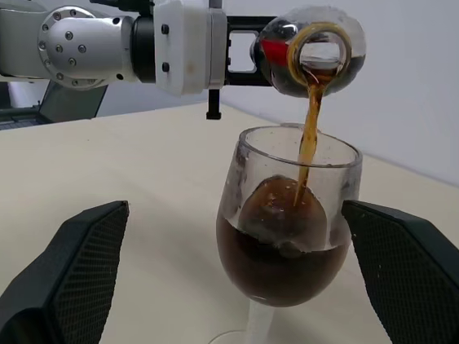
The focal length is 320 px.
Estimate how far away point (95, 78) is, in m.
0.24
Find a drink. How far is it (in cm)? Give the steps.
Pixel: (276, 259)
Edges: (246, 202), (315, 294)
Apparent span = √((315 − 246)² + (294 − 202)²) = 115 px
Real span ≈ 5.5 cm
Depth = focal length × real span ÷ apparent span = 320 × 5.5 ÷ 115 = 15.3 cm
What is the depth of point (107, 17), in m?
0.22
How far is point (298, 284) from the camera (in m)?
0.15
